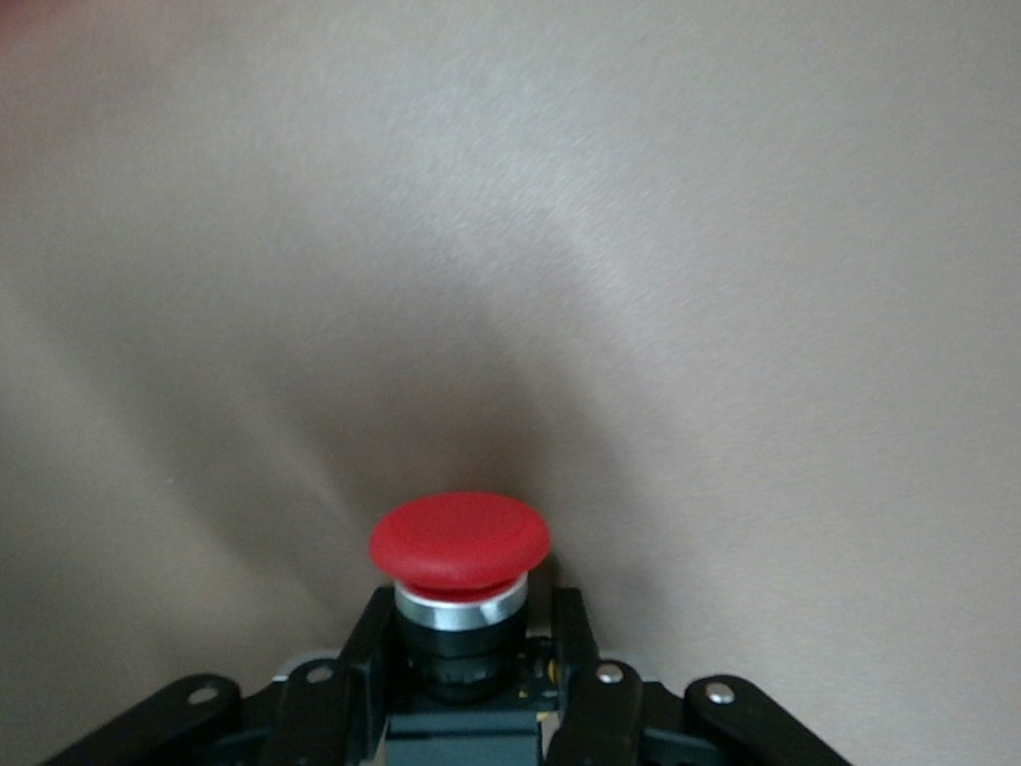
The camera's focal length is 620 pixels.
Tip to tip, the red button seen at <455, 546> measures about 4 cm.
